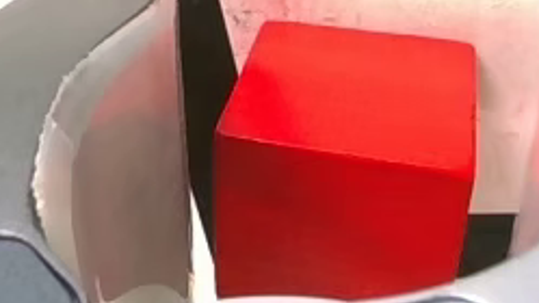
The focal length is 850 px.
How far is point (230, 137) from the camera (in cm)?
13.6
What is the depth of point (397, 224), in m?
0.13
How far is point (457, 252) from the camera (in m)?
0.13
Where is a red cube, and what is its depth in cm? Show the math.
Pixel: (343, 172)
Opposite edges: (215, 158), (472, 163)
Apparent size = sqrt((472 - 215)^2 + (163 - 158)^2) = 257 px
True size ≈ 4.0 cm
Distance = focal length * true size / apparent size = 850 * 4.0 / 257 = 13.2 cm
